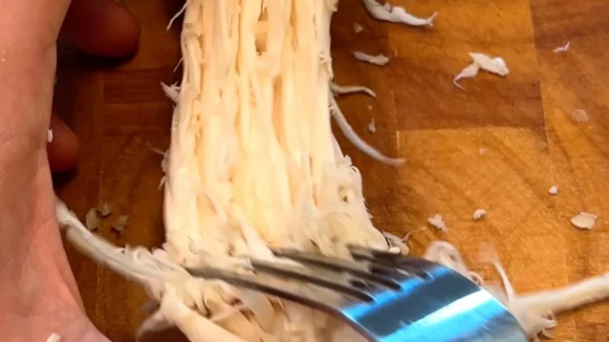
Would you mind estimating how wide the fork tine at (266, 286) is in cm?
Approximately 0.4 centimeters.
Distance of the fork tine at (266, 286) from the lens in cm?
Approximately 30.3 centimeters.
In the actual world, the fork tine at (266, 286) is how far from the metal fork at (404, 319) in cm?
Approximately 3.5 centimeters.
